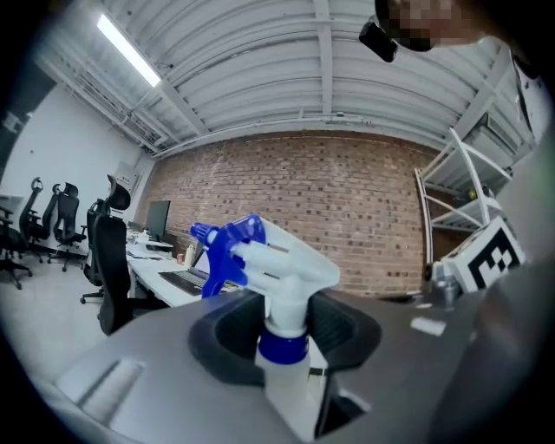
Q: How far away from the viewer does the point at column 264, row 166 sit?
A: approx. 1321 mm
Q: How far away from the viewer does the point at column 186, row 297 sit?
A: approx. 452 mm
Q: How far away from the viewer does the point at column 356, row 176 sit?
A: approx. 1093 mm
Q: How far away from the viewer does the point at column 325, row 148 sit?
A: approx. 1237 mm
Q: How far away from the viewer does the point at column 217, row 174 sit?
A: approx. 1435 mm
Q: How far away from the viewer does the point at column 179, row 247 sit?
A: approx. 1285 mm
